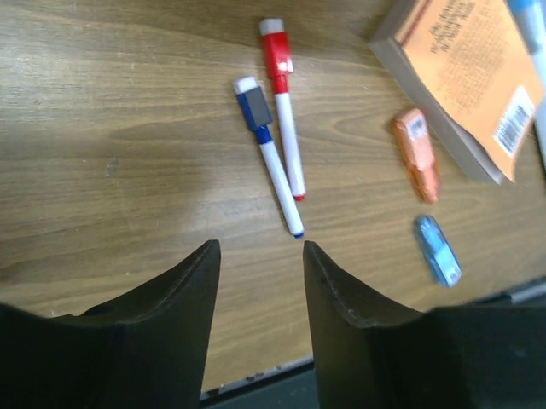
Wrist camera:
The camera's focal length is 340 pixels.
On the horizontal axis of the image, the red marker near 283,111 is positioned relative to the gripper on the right.
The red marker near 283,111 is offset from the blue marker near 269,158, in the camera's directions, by 9 millimeters right, 29 millimeters up and 4 millimeters back.
